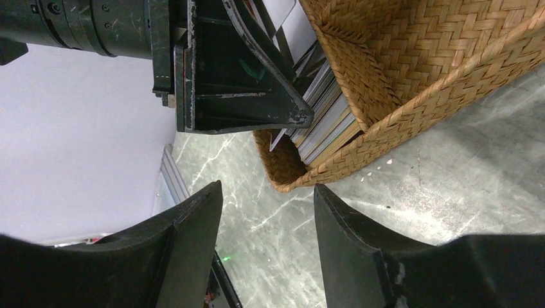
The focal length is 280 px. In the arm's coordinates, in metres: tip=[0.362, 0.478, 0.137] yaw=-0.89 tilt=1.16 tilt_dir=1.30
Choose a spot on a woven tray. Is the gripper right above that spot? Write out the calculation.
Woven tray: pixel (423, 54)
Going straight down, the gripper lands at: (389, 173)
Error right in the picture ≈ 0.029 m
Error up in the picture ≈ 0.086 m
Picture right, in the arm's axes = (cos(yaw), sin(yaw)) = (cos(-0.89), sin(-0.89)) = (0.629, -0.777)
Picture up, in the arm's axes = (-sin(yaw), cos(yaw)) = (0.777, 0.629)
Move = error right · picture right + error up · picture up = 0.029 · (0.629, -0.777) + 0.086 · (0.777, 0.629) = (0.085, 0.032) m
New position = tip + move = (0.362, 0.478) + (0.085, 0.032) = (0.447, 0.510) m
Distance to move = √(0.085² + 0.032²) = 0.091 m
Lined up (within 0.02 m)? 0.091 ≥ 0.02, so no
